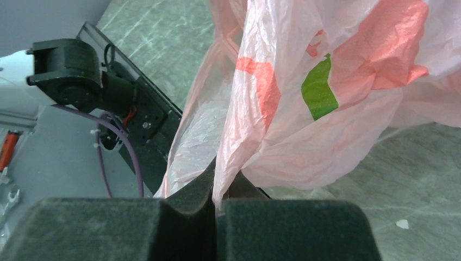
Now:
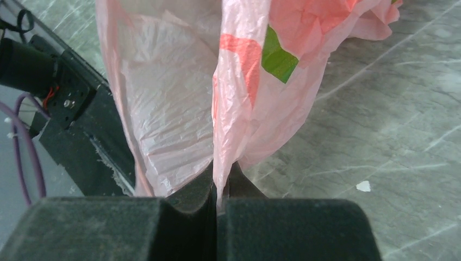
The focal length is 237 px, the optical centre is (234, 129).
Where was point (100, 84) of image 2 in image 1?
[171, 110]
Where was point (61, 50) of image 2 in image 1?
[136, 76]
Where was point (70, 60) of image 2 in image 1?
[145, 85]
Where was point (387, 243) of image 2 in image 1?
out of view
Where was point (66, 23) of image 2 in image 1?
[140, 52]
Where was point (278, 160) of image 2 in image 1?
[327, 192]
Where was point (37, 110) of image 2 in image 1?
[119, 127]
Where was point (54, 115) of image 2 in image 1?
[132, 132]
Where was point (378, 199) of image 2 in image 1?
[415, 236]
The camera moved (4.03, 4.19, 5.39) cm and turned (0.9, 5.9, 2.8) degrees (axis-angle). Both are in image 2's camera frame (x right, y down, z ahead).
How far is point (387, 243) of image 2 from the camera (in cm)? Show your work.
Same point in image 1: out of view, so can't triangulate
Depth ≈ 17.1 cm
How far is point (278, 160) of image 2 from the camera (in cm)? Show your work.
Same point in image 1: (327, 192)
Lens distortion: small
With the camera's turn undone = (327, 192) rotated by (-0.9, -5.9, -2.8) degrees = (303, 190)
Shift in y = 190 − 160 = 30 px
Pixels from centre = 190 − 129 = 61 px
Depth = (focal length × move down − pixels from centre × move ahead) ÷ shift = (237 × 4.19 − 61 × 5.39) ÷ 30 = (993.03 − 328.79) ÷ 30 = 664.24 ÷ 30 = 22.1 cm
